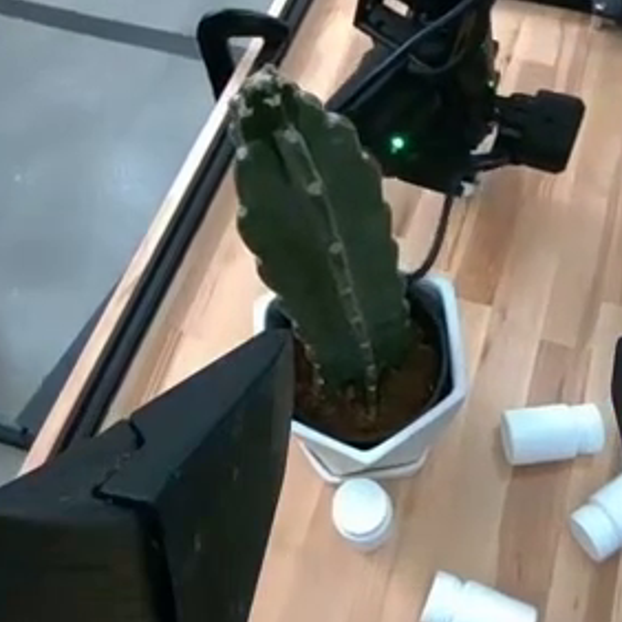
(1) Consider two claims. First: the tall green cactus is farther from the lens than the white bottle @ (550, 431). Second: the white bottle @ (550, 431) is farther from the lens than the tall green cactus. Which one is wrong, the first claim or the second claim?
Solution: The first claim
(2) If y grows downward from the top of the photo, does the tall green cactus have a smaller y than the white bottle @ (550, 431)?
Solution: Yes
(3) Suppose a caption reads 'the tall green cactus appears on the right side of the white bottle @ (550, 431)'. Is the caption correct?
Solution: No
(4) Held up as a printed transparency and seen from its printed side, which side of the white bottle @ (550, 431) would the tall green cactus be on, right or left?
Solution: Left
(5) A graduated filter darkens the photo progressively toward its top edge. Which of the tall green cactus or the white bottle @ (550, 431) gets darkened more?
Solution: The tall green cactus
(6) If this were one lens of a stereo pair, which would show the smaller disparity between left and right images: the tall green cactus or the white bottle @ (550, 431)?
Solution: The white bottle
